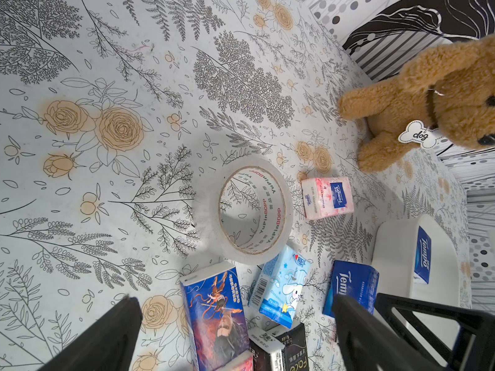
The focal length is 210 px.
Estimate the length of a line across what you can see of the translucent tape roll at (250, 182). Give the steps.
Actual size ≈ 10.4 cm
Opposite edges: (196, 226), (291, 200)
Size in pixels = √((291 - 196)² + (226 - 200)²) = 98 px
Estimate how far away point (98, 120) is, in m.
0.186
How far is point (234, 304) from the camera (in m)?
0.195
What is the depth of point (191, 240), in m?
0.213
